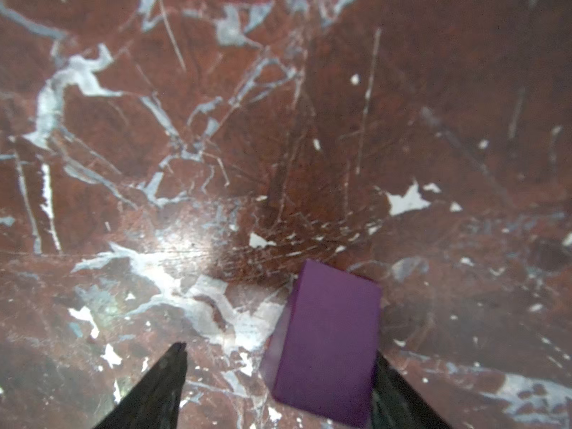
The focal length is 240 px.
A straight line from the spot at pixel (473,66) to the purple block seen at (328,341) would be eight centimetres long.
Measured in 3D, the distance from the spot at pixel (250,273) to the spot at pixel (27,136) is nine centimetres.
The camera is separated from the purple block seen at (328,341) by eight centimetres.
The distance from the camera to the spot at pixel (139,346) comes out to eleven centimetres.
The spot at pixel (250,273) has a depth from the camera of nine centimetres.
